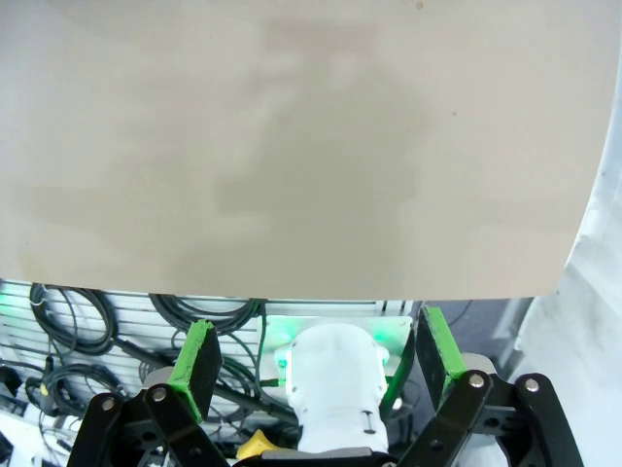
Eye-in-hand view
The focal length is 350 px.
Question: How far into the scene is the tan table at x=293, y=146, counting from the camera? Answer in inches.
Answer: Estimated at 10.2 inches.

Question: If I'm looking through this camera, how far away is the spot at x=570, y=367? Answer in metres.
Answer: Maybe 1.145 metres.

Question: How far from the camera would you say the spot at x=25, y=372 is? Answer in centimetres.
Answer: Approximately 60.3 centimetres.

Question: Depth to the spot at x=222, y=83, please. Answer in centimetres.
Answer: It's 23.2 centimetres away.

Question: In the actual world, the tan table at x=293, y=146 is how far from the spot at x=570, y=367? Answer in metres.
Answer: I get 1.550 metres.

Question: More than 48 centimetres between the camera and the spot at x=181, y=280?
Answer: no

